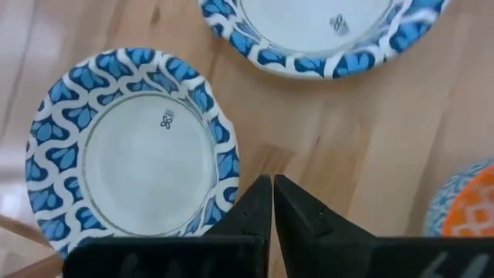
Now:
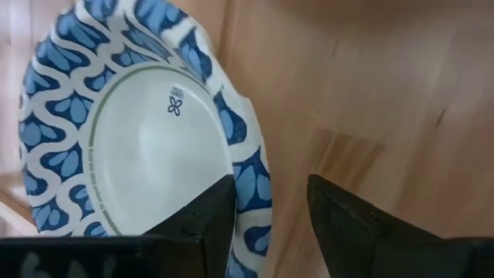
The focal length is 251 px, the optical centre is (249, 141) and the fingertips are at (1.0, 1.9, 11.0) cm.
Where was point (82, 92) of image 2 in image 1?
[93, 104]
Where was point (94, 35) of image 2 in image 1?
[124, 70]
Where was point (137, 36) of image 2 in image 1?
[157, 76]
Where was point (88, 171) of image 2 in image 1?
[80, 166]
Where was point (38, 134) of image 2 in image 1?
[49, 132]
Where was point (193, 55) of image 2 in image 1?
[202, 95]
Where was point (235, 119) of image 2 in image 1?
[223, 131]
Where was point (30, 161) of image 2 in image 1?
[37, 153]
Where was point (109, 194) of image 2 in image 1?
[97, 186]
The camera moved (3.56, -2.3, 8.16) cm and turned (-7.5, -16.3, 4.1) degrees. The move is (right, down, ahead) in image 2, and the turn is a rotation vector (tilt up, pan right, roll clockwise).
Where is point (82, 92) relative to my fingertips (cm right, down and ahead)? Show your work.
Same point in image 1: (93, 104)
Lens distortion: small
Without the rotation = (93, 104) rotated by (7.5, 16.3, -4.1) degrees = (174, 84)
Disparity in x = 174 - 82 = 92 px
Pixels from centre = 174 - 249 = -75 px
Depth = (focal length × move right - pixels from centre × move ahead) / disparity = (251 × 3.56 - (-75) × 8.16) / 92 = (893.56 - (-612)) / 92 = 1505.56 / 92 = 16.4 cm
Right of the camera = (x - centre x) × depth / focal length = (82 - 249) × 16.4 / 251 = -10.9 cm
Down from the camera = (y - centre y) × depth / focal length = (92 - 141) × 16.4 / 251 = -3.2 cm
Offset = (right, down, depth) - fingertips = (-10.9, -3.2, 16.4) - (1.0, 1.9, 11.0) = (-11.9, -5.1, 5.4) cm
Between the fingers? no
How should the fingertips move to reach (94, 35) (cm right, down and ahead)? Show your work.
Same point in image 1: (124, 70)
Lens distortion: small
Without the rotation = (124, 70) rotated by (7.5, 16.3, -4.1) degrees = (195, 48)
Disparity in x = 195 - 94 = 101 px
Pixels from centre = 195 - 249 = -54 px
Depth = (focal length × move right - pixels from centre × move ahead) / disparity = (251 × 3.56 - (-54) × 8.16) / 101 = (893.56 - (-440.64)) / 101 = 1334.2 / 101 = 13.2 cm
Right of the camera = (x - centre x) × depth / focal length = (94 - 249) × 13.2 / 251 = -8.2 cm
Down from the camera = (y - centre y) × depth / focal length = (35 - 141) × 13.2 / 251 = -5.6 cm
Offset = (right, down, depth) - fingertips = (-8.2, -5.6, 13.2) - (1.0, 1.9, 11.0) = (-9.2, -7.5, 2.2) cm
Between the fingers? no
